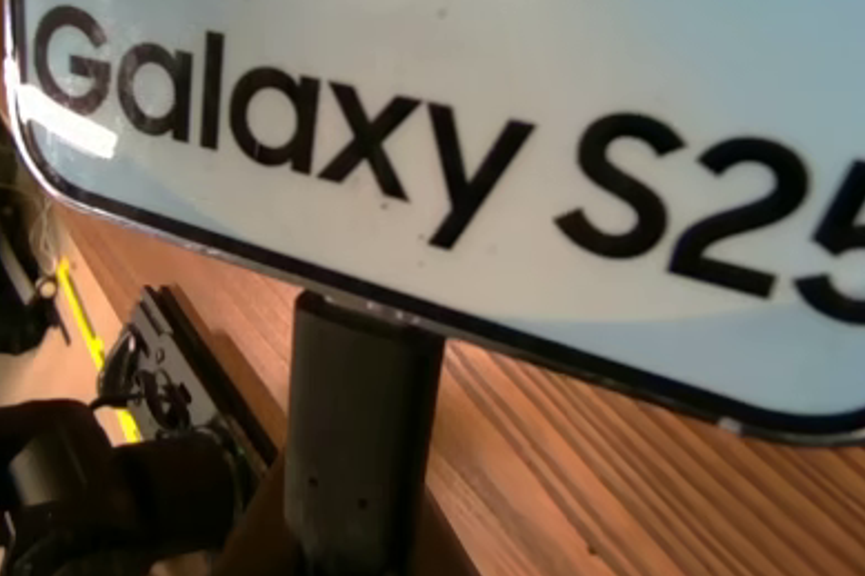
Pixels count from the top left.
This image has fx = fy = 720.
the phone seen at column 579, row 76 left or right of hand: right
